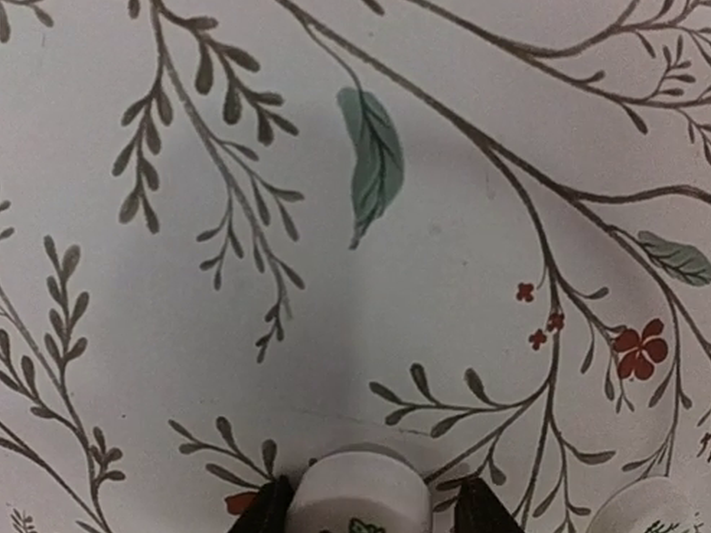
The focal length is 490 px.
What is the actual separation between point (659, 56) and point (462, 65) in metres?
0.044

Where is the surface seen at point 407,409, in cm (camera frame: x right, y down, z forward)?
(1.0, 2.8, 9.3)

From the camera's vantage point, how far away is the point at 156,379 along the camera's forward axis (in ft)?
0.289

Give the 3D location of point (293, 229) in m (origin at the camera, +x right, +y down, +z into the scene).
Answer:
(-0.011, -0.006, 0.084)

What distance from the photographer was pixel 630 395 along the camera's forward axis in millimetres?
97

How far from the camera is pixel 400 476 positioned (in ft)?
0.289

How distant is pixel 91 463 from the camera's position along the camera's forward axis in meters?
0.092

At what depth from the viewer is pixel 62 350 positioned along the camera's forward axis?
0.086 m

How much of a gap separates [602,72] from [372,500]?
0.090m

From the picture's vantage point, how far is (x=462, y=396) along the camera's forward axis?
0.093m

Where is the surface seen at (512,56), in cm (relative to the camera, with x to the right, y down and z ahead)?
(2.8, -3.7, 7.9)

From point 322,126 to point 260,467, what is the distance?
6.8 centimetres

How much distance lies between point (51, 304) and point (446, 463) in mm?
86

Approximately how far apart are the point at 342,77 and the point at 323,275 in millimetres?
34

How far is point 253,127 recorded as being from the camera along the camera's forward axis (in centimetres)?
7.9

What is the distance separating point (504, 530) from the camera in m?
0.070

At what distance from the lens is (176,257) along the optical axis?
0.273 feet

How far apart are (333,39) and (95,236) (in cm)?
5.5
